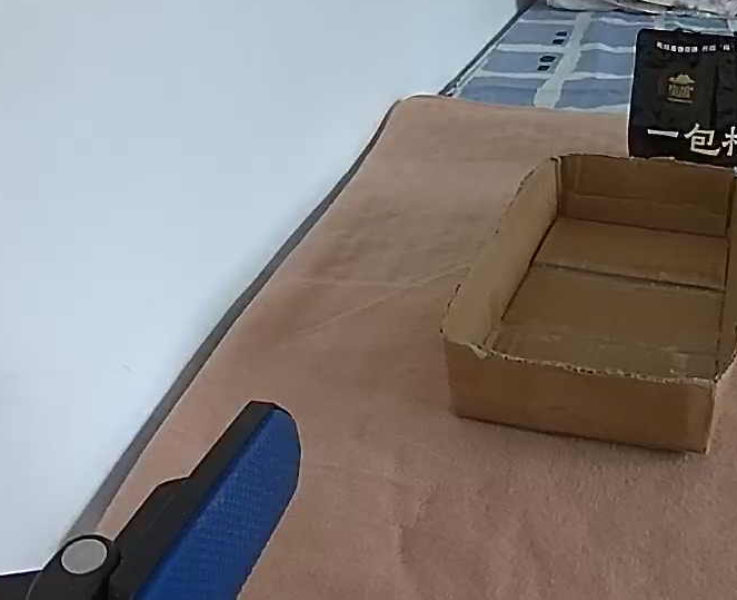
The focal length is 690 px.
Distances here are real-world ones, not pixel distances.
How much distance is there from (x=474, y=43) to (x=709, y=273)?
28.43 inches

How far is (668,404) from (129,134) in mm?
371

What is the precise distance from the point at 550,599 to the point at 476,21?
0.980 m

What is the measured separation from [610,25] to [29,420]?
3.824 feet

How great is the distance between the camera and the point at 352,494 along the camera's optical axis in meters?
0.391

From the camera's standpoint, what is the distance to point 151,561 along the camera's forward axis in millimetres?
84

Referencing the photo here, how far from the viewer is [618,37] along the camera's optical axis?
1071 mm

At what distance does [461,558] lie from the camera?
0.343m

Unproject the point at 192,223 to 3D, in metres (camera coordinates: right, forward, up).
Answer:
(-0.136, 0.512, 0.054)

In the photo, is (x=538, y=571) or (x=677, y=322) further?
(x=677, y=322)

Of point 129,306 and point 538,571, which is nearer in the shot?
point 538,571

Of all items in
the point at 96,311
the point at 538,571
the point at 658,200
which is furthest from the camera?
the point at 658,200

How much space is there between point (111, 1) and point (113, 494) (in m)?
0.315

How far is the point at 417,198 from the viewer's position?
0.656 meters

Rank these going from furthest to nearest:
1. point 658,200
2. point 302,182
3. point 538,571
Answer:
point 302,182
point 658,200
point 538,571

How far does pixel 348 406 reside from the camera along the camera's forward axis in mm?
448

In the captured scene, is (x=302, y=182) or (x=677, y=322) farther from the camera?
(x=302, y=182)

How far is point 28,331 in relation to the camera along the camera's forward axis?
374mm

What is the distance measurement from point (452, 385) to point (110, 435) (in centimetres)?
23.9

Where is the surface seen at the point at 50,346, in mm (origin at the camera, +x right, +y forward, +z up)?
(-200, 393, -33)

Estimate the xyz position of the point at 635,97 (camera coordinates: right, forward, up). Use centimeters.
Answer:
(24.4, 58.4, 18.9)

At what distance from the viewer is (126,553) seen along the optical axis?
0.085 m

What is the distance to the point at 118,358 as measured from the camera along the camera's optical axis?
1.484 feet
